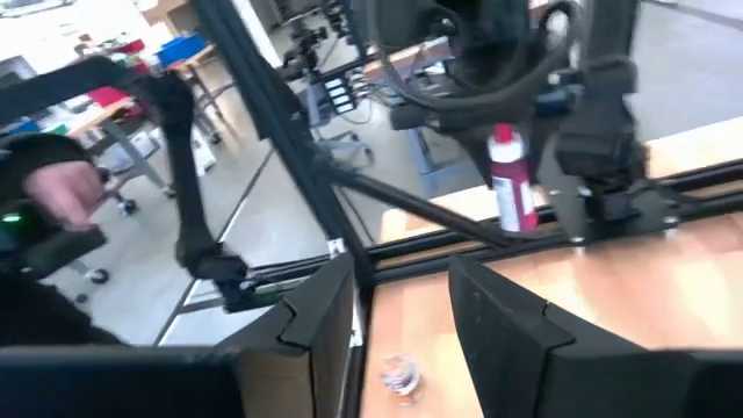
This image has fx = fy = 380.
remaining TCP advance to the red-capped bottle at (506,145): 21.4 cm
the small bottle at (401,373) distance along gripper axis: 22.4 cm
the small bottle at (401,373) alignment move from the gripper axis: right by 2.3 cm, then down by 25.9 cm
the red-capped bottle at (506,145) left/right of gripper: right
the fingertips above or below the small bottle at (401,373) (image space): above
